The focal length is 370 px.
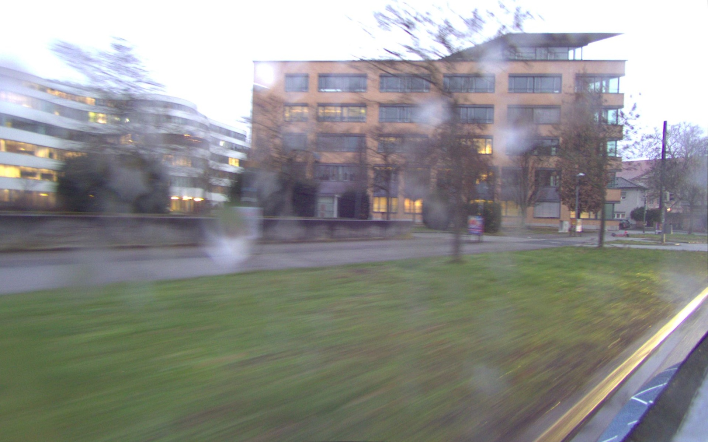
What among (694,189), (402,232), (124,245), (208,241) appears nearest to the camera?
(124,245)

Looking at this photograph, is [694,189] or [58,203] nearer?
[58,203]

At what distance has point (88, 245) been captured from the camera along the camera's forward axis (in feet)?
31.7

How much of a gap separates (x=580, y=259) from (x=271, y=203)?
1362 centimetres

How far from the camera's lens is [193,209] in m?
16.2

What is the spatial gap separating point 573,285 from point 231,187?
1570cm

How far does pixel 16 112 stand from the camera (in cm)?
5966

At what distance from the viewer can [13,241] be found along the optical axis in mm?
8724

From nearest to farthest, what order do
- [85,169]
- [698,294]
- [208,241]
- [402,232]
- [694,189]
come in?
[698,294] < [208,241] < [85,169] < [402,232] < [694,189]

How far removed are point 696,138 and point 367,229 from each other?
121 feet

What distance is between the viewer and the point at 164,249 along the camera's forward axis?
10.0 meters

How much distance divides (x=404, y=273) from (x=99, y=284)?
5273 millimetres

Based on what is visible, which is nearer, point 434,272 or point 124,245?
point 434,272

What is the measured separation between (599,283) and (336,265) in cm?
544

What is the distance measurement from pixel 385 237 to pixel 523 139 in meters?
24.8

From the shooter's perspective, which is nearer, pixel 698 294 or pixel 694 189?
pixel 698 294

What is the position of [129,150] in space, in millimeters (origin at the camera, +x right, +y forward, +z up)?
(-8716, 14524, 2516)

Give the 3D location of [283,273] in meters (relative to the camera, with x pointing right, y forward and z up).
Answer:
(-1.28, 7.15, -1.06)

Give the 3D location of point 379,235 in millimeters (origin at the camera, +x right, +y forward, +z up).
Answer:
(1371, 16617, -821)

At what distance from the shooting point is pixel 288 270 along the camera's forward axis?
7.42 metres

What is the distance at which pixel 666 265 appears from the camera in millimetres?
10105

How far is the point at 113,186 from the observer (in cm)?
1449

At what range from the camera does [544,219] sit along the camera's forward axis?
42.2 metres
